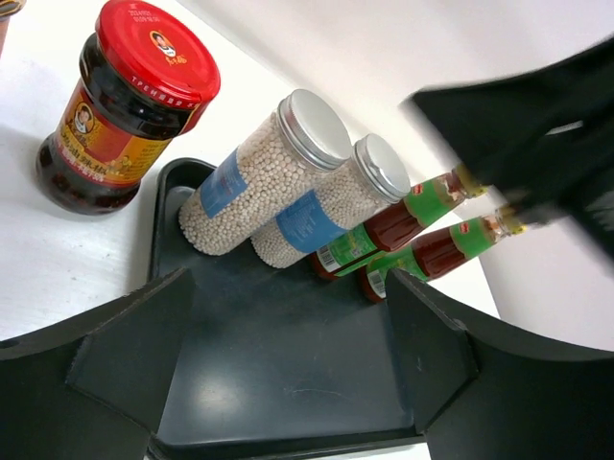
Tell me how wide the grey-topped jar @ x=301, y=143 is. 2.1 inches
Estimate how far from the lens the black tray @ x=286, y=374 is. 12.7 inches
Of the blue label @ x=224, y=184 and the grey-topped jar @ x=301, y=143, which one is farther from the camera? the blue label
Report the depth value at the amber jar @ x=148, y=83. 7.0 inches
